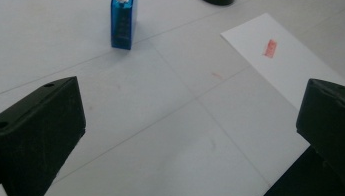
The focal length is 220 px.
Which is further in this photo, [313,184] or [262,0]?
[262,0]

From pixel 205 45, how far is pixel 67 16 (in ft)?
0.524

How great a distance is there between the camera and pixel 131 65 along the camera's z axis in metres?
0.224

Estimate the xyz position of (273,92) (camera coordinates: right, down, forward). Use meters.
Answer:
(0.116, -0.006, 0.247)

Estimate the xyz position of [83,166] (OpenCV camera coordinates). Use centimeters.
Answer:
(-6.7, 5.2, 16.3)

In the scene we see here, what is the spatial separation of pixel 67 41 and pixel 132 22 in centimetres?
7.1

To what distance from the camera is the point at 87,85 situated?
201 mm

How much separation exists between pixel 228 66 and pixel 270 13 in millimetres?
147

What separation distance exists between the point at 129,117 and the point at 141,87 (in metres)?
0.035

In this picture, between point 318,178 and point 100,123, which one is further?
point 318,178

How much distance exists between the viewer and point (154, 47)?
24.4 cm

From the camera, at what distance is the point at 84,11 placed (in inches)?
9.87

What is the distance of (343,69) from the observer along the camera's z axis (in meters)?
0.299

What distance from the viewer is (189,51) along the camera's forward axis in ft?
0.829

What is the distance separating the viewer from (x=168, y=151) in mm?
184

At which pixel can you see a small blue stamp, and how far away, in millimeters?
(124, 17), 200 millimeters

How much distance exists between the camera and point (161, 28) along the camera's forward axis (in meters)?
0.263

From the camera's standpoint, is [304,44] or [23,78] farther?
[304,44]
